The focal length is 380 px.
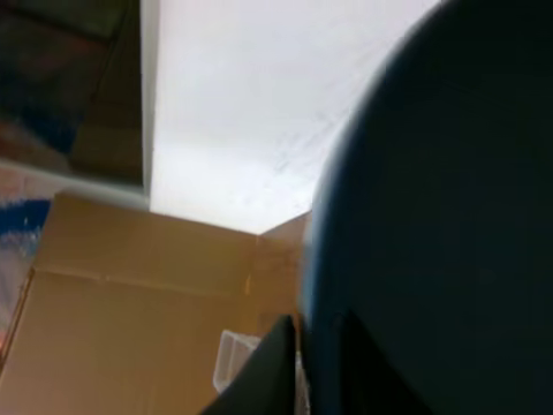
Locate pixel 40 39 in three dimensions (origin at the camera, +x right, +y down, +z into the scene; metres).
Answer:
(-0.678, -0.486, 1.134)

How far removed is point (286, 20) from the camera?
11.91 inches

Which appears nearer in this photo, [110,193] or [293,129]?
[293,129]

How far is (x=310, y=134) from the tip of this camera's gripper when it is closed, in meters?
0.420

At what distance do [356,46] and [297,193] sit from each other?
17.86 inches

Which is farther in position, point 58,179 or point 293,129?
point 58,179

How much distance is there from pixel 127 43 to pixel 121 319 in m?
0.839

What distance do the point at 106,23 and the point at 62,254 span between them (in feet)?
2.346

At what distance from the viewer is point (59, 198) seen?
3.653ft

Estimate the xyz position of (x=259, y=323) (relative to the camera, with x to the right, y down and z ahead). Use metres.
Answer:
(-0.043, 0.315, 1.027)

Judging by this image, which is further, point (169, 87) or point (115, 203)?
point (115, 203)

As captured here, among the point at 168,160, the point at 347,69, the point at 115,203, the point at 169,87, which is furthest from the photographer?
the point at 115,203

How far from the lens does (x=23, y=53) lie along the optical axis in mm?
1110

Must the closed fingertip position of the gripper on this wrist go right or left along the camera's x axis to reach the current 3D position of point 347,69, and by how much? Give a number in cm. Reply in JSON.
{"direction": "right", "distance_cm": 5.9}

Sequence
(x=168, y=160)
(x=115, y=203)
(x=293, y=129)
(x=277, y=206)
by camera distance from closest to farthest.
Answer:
(x=293, y=129), (x=168, y=160), (x=277, y=206), (x=115, y=203)

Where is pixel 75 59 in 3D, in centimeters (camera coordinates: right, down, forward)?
(-59.0, -43.8, 114.9)

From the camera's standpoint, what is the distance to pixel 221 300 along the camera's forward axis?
118.1cm

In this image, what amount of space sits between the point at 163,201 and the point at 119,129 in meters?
0.273

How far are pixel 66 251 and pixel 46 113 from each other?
15.18 inches

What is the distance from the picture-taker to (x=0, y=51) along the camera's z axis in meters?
1.093

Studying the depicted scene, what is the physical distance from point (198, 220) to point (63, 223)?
370mm

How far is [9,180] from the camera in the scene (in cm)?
107.0

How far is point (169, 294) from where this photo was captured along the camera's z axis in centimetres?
113.6

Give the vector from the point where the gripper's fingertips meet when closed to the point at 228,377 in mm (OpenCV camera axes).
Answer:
(-124, 386, 844)

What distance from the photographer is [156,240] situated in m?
1.170

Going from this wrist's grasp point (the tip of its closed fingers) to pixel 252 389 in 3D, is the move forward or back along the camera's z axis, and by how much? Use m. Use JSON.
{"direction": "back", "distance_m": 0.035}

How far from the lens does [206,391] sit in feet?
3.599
